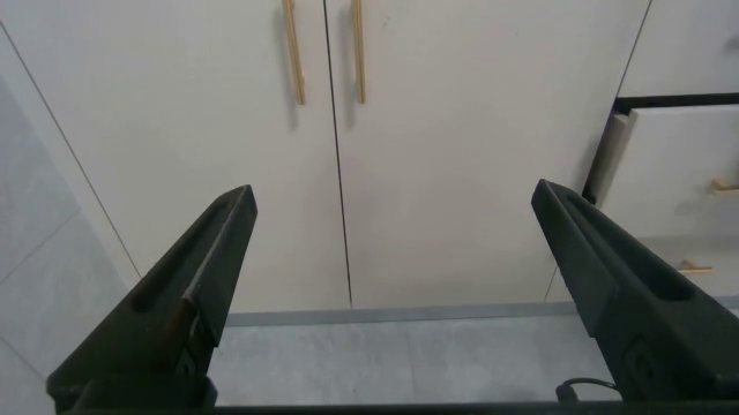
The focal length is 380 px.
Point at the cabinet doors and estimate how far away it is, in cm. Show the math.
Pixel: (463, 137)
Endpoints: (341, 153), (592, 153)
Apparent size = 592 - 341 = 251 px
Actual size ~ 39.2 cm
Distance = focal length * actual size / apparent size = 380 * 39.2 / 251 = 59.3 cm
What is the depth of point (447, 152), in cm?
57.7
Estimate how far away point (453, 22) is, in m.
0.470
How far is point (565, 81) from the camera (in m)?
0.516
